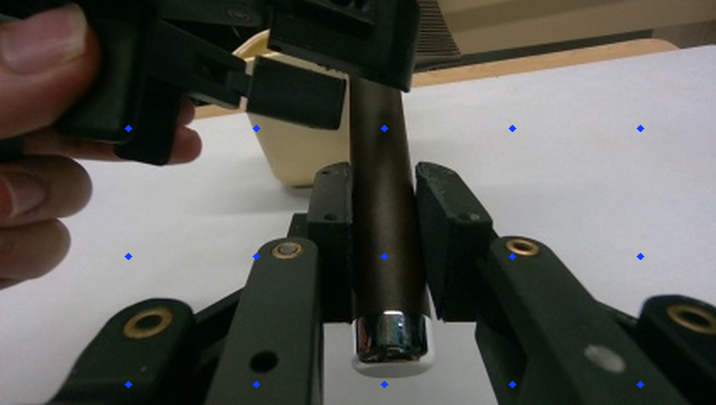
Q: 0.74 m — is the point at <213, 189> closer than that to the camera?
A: yep
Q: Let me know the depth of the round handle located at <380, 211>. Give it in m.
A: 0.086
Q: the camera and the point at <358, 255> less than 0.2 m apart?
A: yep
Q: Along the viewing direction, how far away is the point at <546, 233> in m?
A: 0.213
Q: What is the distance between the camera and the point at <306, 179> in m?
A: 0.291
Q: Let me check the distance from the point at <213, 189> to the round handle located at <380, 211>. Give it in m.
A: 0.286
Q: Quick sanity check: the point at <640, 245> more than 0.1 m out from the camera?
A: yep
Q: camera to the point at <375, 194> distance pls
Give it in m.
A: 0.088
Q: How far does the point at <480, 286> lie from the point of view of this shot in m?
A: 0.075
